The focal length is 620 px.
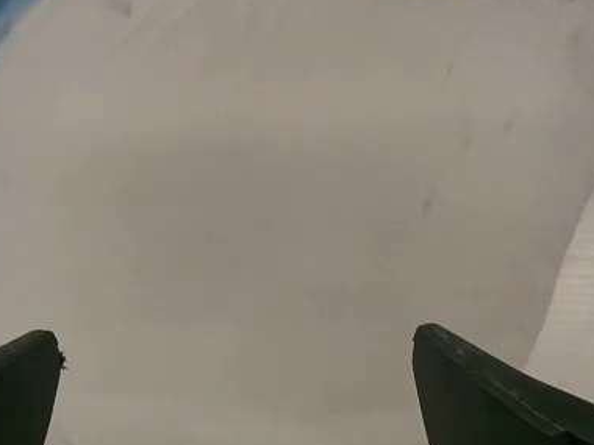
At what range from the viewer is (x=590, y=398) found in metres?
0.338

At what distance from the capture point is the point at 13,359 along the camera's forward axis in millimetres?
117

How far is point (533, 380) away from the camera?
0.105 meters

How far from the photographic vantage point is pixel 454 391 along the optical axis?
0.119 metres

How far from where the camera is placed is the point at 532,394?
98 mm

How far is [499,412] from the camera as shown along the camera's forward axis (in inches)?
3.83

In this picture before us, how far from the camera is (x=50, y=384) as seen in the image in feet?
0.457

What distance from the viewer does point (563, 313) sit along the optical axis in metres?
0.352

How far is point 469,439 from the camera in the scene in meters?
0.111
